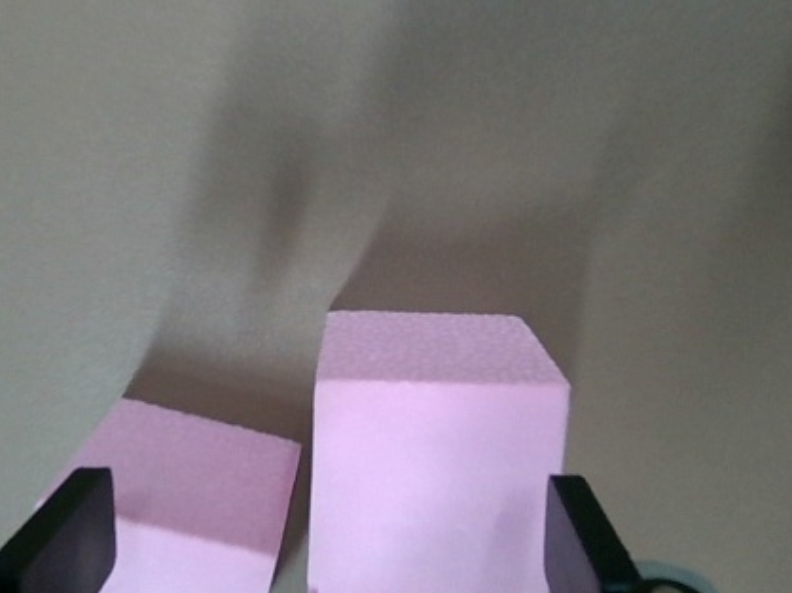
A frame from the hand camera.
How far is the fingertip position from the pink block @ 440,415? Answer: 33 mm
